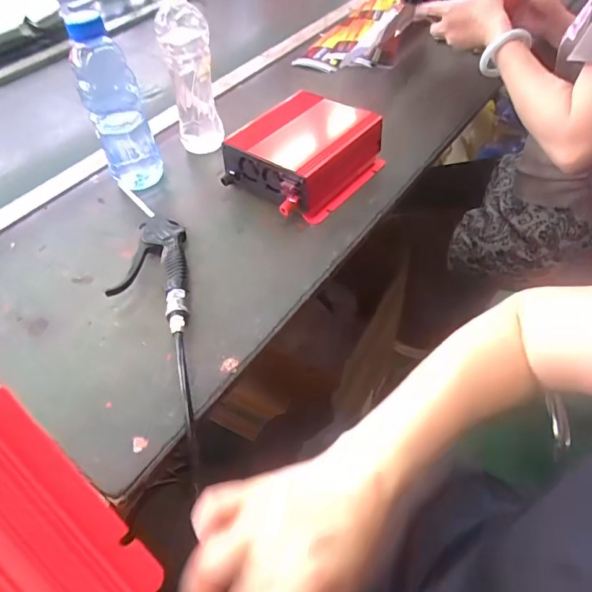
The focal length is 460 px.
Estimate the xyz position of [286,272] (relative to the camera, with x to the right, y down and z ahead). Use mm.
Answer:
(-11, -28, 532)

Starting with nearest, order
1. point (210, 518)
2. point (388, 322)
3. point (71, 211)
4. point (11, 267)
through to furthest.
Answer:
point (210, 518), point (11, 267), point (71, 211), point (388, 322)

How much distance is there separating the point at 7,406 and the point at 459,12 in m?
0.720

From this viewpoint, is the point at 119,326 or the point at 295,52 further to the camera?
the point at 295,52

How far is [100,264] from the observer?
54.4 cm

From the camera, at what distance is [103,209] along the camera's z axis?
614 mm

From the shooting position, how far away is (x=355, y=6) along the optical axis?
942 mm

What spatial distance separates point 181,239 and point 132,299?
0.317 ft

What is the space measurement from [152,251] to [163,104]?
1.250ft

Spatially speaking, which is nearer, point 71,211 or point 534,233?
point 71,211

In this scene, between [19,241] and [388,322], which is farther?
[388,322]

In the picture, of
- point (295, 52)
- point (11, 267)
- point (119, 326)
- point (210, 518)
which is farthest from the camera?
point (295, 52)

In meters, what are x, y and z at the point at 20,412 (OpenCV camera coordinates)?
(-0.147, 0.062, 0.244)

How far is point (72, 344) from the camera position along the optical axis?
0.473 m

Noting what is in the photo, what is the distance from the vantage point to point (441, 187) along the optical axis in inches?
37.55

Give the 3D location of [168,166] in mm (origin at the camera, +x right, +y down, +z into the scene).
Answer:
(-186, -189, 670)

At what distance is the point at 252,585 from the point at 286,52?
2.899 ft

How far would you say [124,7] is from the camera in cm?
116.3

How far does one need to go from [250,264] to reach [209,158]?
23.7 cm

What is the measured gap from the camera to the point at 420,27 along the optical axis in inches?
33.74

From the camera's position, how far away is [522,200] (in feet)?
2.508

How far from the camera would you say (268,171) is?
0.566 meters

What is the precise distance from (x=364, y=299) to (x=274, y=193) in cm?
61.5
